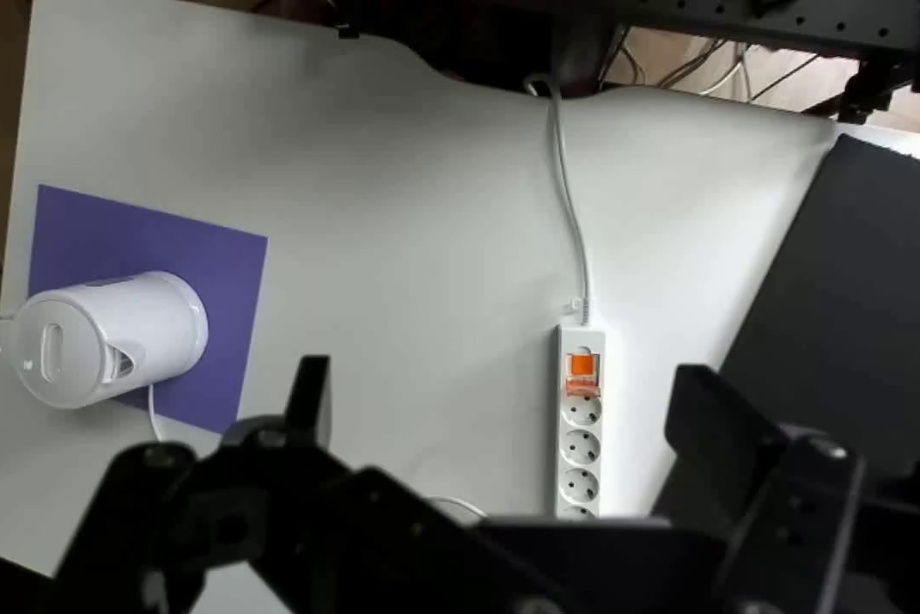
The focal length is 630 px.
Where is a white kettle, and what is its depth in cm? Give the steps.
Location: (124, 336)
Endpoints: (11, 366), (202, 303)
Span in the image = sqrt((202 - 11)**2 + (366 - 303)**2) = 201 px
Real span ~ 21.6 cm
Depth = focal length * real span / span in the image = 630 * 21.6 / 201 = 67.7 cm
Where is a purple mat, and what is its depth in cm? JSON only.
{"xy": [232, 284], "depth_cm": 77.5}
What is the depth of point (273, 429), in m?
0.12
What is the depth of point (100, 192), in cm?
79.9
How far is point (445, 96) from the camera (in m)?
0.68
